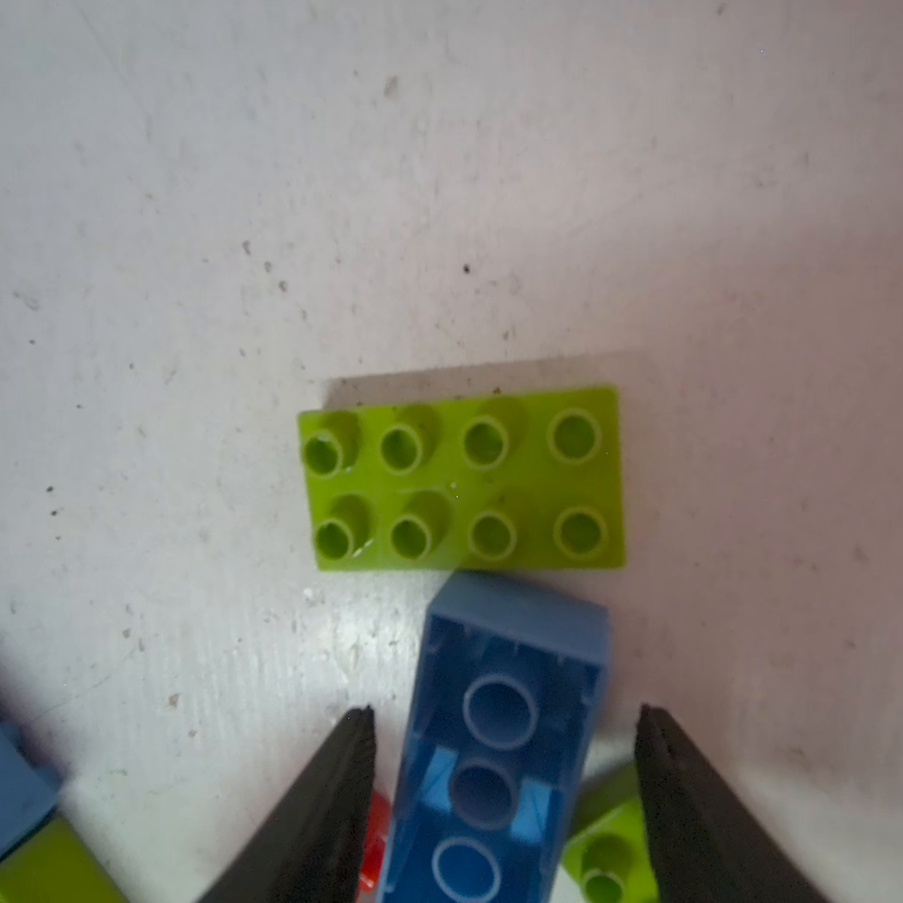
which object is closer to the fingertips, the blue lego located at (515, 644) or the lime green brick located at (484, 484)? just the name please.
the blue lego
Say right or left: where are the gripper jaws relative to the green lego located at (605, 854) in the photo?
left
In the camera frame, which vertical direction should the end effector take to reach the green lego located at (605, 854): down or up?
down
